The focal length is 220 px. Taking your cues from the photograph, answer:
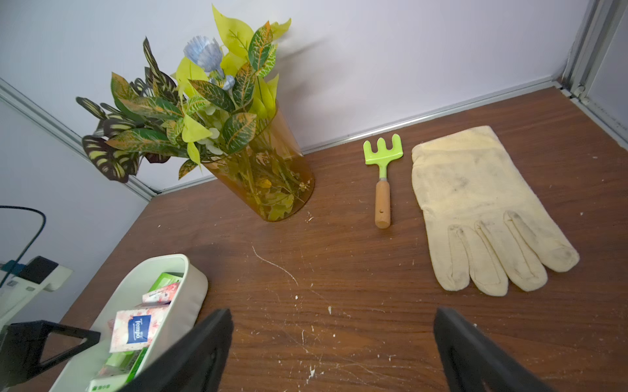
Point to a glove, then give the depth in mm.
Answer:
(475, 203), 298 mm

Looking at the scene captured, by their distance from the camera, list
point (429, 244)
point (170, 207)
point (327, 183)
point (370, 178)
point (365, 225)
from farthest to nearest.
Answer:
1. point (170, 207)
2. point (327, 183)
3. point (370, 178)
4. point (365, 225)
5. point (429, 244)

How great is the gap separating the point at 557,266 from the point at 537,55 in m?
0.36

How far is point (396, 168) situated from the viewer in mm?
412

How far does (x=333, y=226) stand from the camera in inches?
15.27

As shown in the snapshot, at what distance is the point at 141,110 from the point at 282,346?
34.9 centimetres

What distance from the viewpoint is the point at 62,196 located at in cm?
63.1

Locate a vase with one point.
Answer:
(271, 179)

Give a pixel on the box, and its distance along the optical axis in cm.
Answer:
(193, 289), 37.0 cm

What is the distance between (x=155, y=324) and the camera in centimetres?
35.1

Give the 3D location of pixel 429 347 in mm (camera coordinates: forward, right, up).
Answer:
(233, 114, -149)

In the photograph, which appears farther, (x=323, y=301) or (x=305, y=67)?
(x=305, y=67)

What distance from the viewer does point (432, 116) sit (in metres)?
0.46

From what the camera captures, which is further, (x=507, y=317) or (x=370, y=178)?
(x=370, y=178)

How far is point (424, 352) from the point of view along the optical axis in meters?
0.23

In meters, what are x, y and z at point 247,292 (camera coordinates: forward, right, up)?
(0.377, -0.128, -0.153)

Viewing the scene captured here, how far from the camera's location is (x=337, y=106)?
49.2 centimetres

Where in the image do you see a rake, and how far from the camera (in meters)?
(381, 176), 0.398 meters

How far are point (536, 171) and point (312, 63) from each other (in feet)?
1.32

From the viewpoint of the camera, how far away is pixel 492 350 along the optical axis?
69 millimetres

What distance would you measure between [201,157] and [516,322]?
424 millimetres
